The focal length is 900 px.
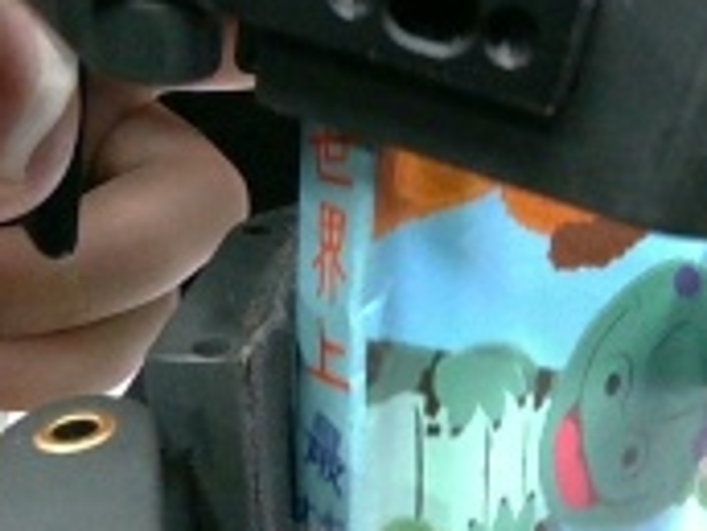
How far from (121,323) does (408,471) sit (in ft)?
0.19

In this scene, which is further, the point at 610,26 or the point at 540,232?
the point at 540,232

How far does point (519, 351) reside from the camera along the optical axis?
0.366ft

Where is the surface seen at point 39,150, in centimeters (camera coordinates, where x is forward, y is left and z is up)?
(10.3, 3.4, 1.3)

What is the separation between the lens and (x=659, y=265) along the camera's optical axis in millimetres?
111

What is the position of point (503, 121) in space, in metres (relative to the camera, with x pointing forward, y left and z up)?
(0.068, -0.012, 0.011)

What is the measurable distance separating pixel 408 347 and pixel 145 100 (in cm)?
7.3

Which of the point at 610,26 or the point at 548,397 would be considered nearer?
the point at 610,26

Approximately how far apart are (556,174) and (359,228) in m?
0.03

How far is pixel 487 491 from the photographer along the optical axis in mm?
114

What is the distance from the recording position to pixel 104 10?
0.07 meters

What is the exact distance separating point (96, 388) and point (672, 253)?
8.8cm

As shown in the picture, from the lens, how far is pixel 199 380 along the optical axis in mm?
75

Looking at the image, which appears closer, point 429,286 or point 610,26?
point 610,26

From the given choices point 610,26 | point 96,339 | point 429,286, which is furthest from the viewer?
point 96,339

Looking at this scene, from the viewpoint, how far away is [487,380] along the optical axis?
110mm

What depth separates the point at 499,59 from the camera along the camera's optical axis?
6.4cm

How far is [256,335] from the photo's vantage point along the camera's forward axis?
78mm

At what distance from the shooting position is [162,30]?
7.1 cm

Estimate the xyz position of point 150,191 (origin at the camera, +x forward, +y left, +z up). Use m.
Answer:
(0.137, 0.030, 0.011)

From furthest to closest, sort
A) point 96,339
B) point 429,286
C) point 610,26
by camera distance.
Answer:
point 96,339, point 429,286, point 610,26

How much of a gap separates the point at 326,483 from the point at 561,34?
62mm

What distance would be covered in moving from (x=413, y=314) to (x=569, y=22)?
48 millimetres
